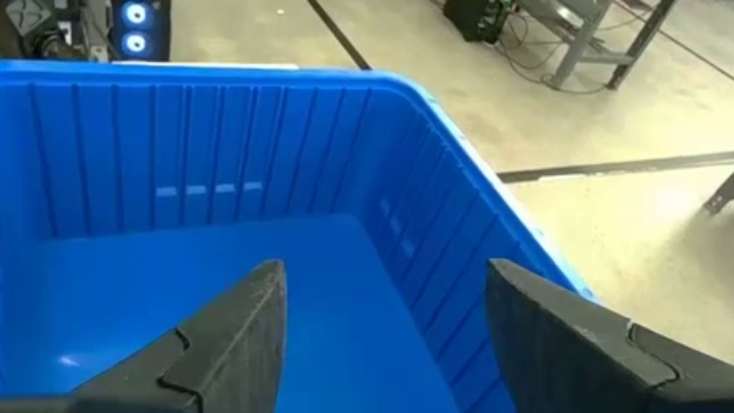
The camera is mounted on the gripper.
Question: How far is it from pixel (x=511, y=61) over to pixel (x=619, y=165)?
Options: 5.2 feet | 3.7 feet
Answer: 3.7 feet

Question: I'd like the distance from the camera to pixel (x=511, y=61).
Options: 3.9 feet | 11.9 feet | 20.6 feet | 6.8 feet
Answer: 11.9 feet

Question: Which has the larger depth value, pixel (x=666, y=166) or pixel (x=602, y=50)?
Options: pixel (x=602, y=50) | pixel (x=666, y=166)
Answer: pixel (x=602, y=50)

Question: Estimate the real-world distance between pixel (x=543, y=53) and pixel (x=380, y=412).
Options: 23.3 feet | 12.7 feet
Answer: 12.7 feet

